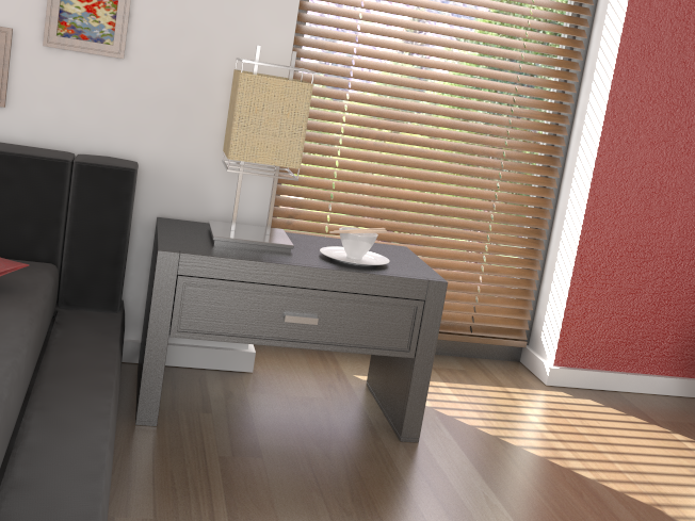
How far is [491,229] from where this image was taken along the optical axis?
3081mm

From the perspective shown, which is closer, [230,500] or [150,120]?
[230,500]

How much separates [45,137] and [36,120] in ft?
0.16

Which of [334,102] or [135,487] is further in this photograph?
[334,102]

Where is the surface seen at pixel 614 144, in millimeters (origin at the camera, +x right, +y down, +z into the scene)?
(832, -362, 2909)

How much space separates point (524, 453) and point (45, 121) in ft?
4.96

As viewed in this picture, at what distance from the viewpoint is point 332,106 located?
2885 mm

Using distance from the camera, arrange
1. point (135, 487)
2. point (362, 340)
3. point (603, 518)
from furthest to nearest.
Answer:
1. point (362, 340)
2. point (603, 518)
3. point (135, 487)

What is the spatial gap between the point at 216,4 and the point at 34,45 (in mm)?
474

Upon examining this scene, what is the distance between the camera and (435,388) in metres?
2.84

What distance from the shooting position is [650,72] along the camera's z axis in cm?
288

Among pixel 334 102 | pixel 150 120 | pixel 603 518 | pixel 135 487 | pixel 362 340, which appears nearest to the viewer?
pixel 135 487

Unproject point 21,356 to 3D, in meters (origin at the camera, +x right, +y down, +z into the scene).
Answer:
(-0.58, 0.17, 1.72)

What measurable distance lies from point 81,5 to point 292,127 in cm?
65

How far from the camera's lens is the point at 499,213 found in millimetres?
3095

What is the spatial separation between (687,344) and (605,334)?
0.30 metres

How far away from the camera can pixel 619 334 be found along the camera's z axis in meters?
3.07

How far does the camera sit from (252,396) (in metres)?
2.54

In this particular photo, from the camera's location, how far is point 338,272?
2.26 m

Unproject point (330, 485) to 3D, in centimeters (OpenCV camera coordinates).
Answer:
(-4, 49, 209)

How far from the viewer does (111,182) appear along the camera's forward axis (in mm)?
2355

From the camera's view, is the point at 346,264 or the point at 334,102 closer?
the point at 346,264

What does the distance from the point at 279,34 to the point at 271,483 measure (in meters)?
1.19
